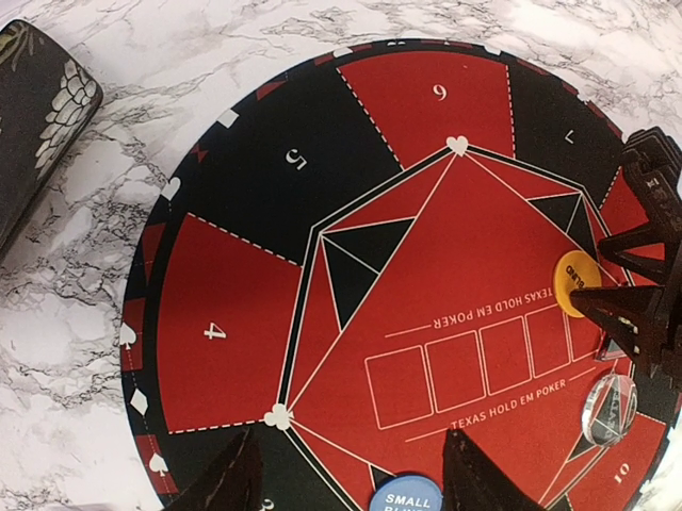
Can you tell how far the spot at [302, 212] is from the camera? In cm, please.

Around 21.1 centimetres.

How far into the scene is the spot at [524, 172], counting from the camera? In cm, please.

I'd say 23.4 centimetres.

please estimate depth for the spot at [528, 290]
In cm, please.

Somewhere near 22.3 centimetres.

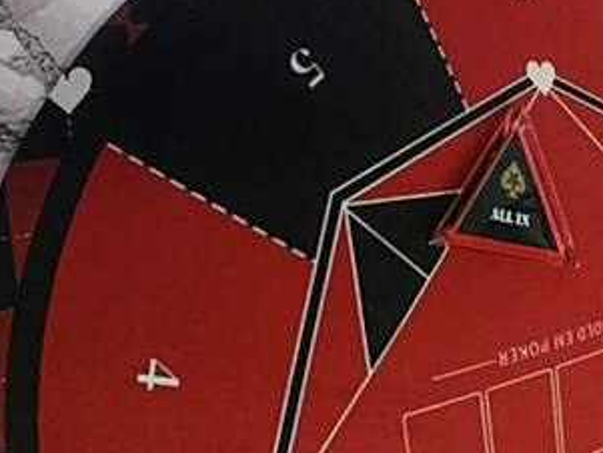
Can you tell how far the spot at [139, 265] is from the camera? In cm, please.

Around 20.5 centimetres.

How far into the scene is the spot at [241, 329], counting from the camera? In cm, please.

I'd say 21.5 centimetres.

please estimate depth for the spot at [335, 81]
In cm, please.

Somewhere near 23.6 centimetres.

